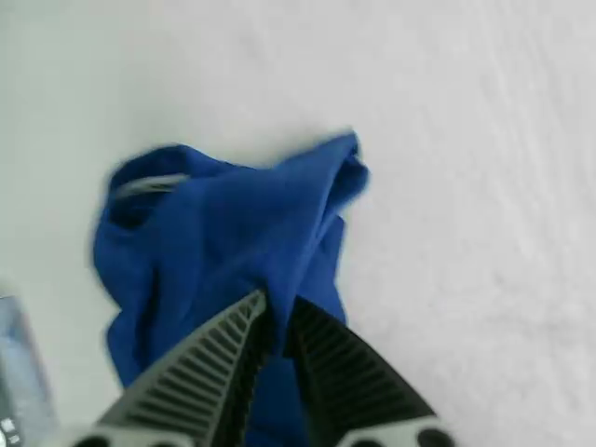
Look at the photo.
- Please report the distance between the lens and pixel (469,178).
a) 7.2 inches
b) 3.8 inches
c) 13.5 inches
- a)
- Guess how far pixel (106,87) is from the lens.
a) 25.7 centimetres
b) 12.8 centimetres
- a)
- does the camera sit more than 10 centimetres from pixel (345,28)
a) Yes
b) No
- a)
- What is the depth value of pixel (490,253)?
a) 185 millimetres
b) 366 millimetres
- a)
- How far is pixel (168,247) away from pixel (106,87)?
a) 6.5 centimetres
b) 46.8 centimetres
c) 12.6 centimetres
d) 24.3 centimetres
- c)
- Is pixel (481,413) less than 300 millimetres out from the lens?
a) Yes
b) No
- a)
